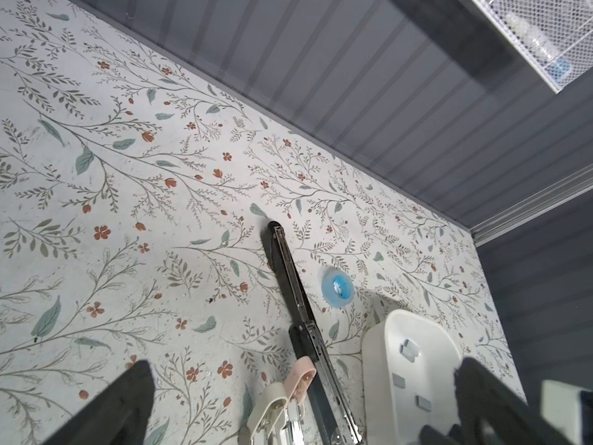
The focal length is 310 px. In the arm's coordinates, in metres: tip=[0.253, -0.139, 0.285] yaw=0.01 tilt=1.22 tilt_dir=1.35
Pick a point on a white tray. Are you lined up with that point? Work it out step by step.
White tray: pixel (396, 418)
Going straight down, the gripper lands at: (131, 441)
Error right in the image ≈ 0.269 m
Error up in the image ≈ 0.024 m
Image right, in the arm's axes = (cos(yaw), sin(yaw)) = (cos(0.01), sin(0.01)) = (1.000, 0.010)
Image up, in the arm's axes = (-sin(yaw), cos(yaw)) = (-0.010, 1.000)
Move = error right × image right + error up × image up = 0.269 × (1.000, 0.010) + 0.024 × (-0.010, 1.000) = (0.269, 0.027) m
Goal = tip + move = (0.253, -0.139) + (0.269, 0.027) = (0.522, -0.112) m
Length of the move = √(0.269² + 0.027²) = 0.270 m
Lined up (within 0.02 m)? 0.270 ≥ 0.02, so no
